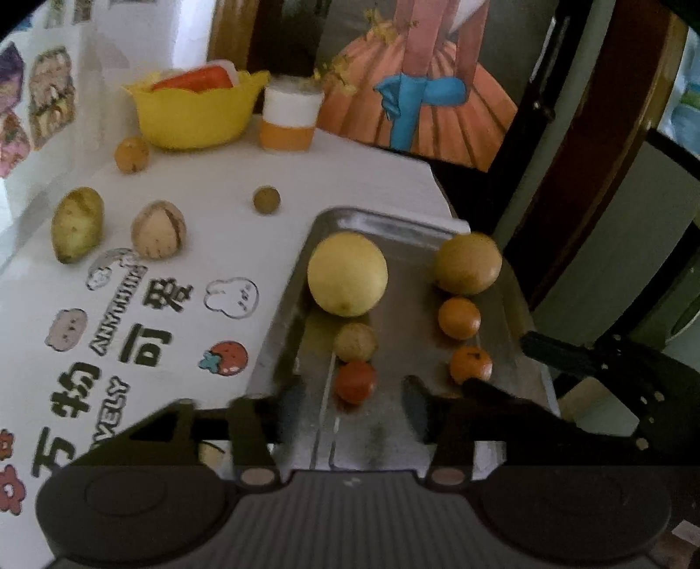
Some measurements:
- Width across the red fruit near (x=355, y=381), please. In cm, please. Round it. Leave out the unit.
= 2
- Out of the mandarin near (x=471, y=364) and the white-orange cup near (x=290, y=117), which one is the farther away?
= white-orange cup
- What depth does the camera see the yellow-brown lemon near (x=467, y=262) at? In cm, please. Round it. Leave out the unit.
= 25
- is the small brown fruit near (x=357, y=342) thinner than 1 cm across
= nope
